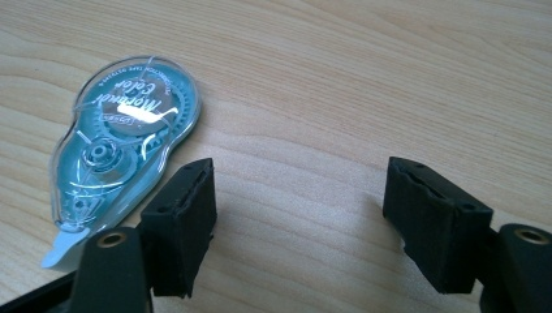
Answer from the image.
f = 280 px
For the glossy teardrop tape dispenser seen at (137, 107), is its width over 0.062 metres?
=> no
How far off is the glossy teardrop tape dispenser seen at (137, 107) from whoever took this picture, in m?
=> 0.117 metres, roughly.
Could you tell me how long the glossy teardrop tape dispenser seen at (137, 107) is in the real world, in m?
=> Estimated 0.080 metres.
